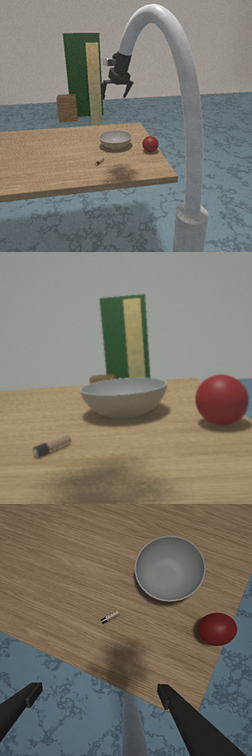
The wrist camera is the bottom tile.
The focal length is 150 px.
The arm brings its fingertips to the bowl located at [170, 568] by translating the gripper 15.7cm to the right, 11.5cm up and 34.0cm forward.
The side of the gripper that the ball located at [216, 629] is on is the right.
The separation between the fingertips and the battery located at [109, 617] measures 29.5cm.
